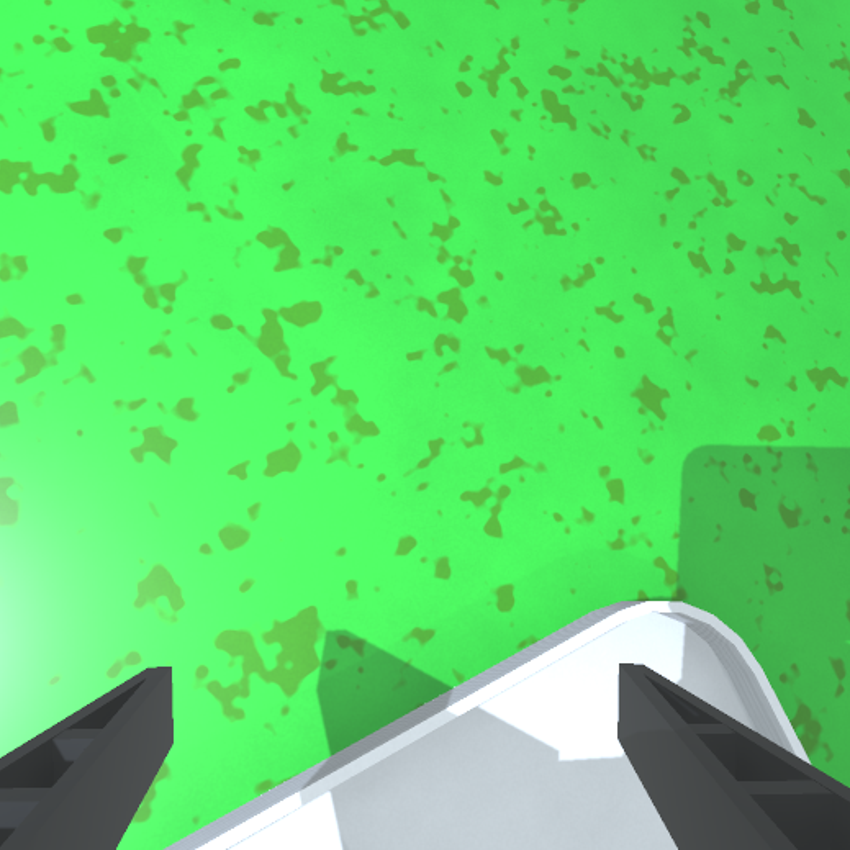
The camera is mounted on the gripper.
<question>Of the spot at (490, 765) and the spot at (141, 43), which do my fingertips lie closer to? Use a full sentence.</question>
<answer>In the comparison of the spot at (490, 765) and the spot at (141, 43), the gripper's nearest is the spot at (490, 765).</answer>
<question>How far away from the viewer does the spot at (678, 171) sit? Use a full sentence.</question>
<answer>The distance between the lens and the spot at (678, 171) is 23.5 cm.</answer>
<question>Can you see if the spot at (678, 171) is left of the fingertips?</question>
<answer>No</answer>
